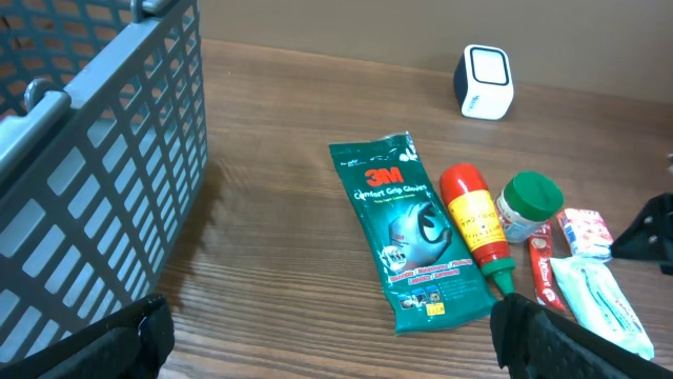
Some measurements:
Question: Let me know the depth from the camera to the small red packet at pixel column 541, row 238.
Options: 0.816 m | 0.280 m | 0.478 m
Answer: 0.478 m

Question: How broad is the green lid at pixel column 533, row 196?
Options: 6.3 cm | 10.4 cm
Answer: 6.3 cm

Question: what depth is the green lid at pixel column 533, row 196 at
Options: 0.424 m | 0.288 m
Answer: 0.424 m

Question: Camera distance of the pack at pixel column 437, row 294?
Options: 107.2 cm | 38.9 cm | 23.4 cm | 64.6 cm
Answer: 38.9 cm

